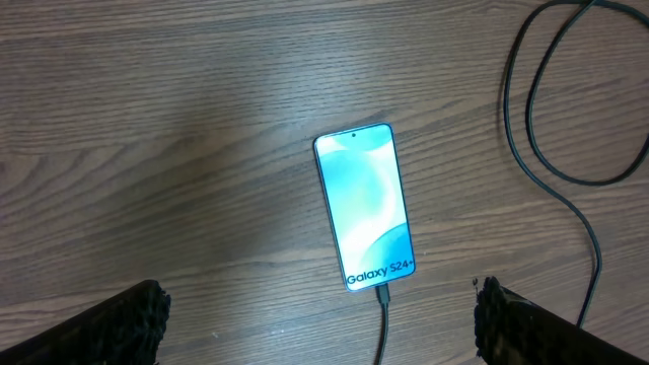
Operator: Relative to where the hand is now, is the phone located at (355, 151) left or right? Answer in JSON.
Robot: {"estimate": "right"}
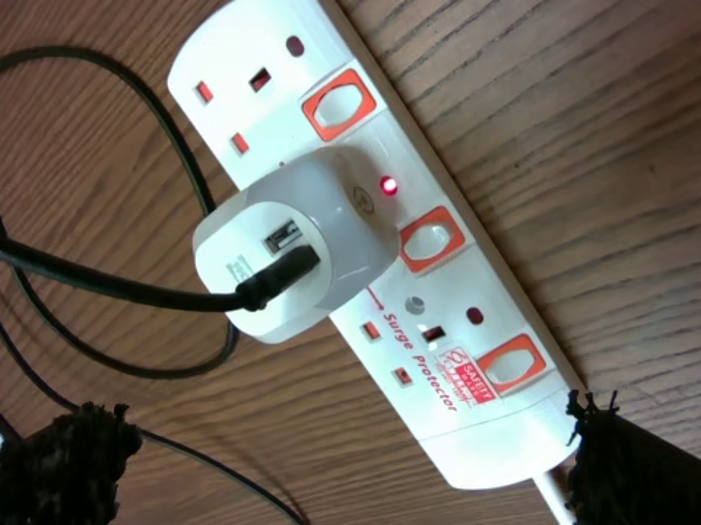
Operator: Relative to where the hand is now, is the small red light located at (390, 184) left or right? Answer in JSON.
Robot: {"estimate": "right"}
